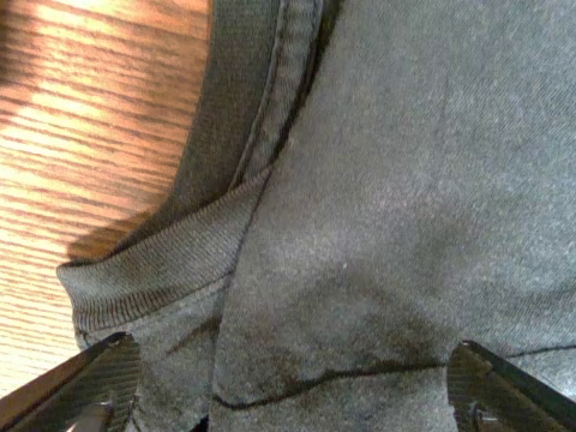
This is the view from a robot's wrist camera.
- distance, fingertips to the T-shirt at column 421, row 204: 51 mm
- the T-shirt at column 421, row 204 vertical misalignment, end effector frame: up by 29 mm
